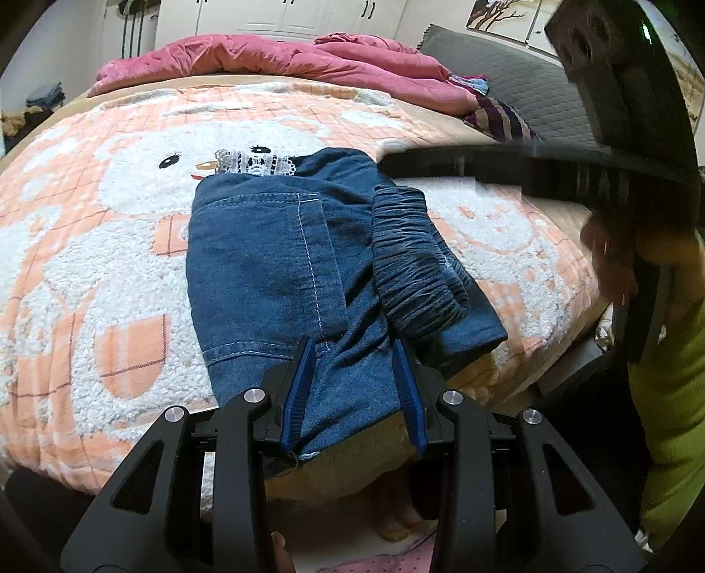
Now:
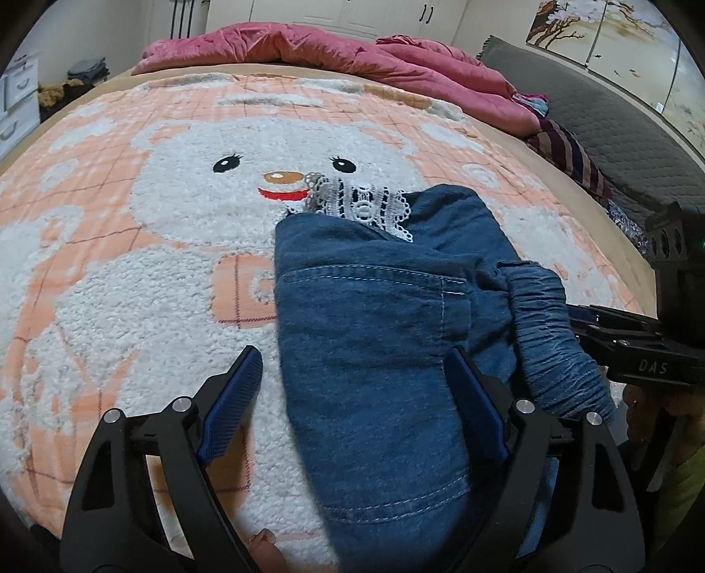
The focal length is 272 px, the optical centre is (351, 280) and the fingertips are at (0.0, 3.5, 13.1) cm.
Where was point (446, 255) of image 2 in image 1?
[303, 181]
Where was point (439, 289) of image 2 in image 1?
[296, 200]
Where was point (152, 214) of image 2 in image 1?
[113, 201]
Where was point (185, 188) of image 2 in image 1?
[138, 182]
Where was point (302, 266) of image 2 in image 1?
[202, 205]
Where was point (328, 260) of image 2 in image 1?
[217, 197]
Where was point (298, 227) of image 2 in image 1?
[204, 184]
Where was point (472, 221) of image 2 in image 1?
[355, 171]
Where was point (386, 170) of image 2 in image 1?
[297, 150]
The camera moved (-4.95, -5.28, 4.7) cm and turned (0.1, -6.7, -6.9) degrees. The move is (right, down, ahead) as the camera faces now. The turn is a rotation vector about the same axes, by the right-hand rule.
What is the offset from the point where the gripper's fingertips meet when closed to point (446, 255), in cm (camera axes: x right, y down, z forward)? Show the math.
Match in image 1: (303, 181)
Lens distortion: small
Corrected for the turn = (303, 181) rotated by (-0.1, 6.7, 6.9) degrees = (347, 180)
Parallax in x = 347 − 446 = -99 px
Pixels from centre = 347 − 351 = -4 px
Depth = (focal length × move right − pixels from centre × move ahead) / parallax = (272 × (-4.95) − (-4) × 4.7) / (-99) = (-1346.4 − (-18.8)) / (-99) = -1327.6 / (-99) = 13.4 cm
Right of the camera ≈ 4.9 cm
Down from the camera ≈ -1.3 cm
From the fingertips = (right, down, depth) − fingertips = (4.9, -1.3, 13.4) − (0.0, 3.5, 13.1) = (4.9, -4.8, 0.3) cm
Between the fingers? no
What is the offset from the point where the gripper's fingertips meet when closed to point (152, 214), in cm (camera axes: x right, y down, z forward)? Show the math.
Match in image 1: (113, 201)
Lens distortion: too large to triangulate
Depth by eye ≈ 15.4 cm
Right of the camera ≈ -14.5 cm
Down from the camera ≈ -4.8 cm
From the fingertips = (right, down, depth) − fingertips = (-14.5, -4.8, 15.4) − (0.0, 3.5, 13.1) = (-14.5, -8.3, 2.3) cm
Between the fingers? no
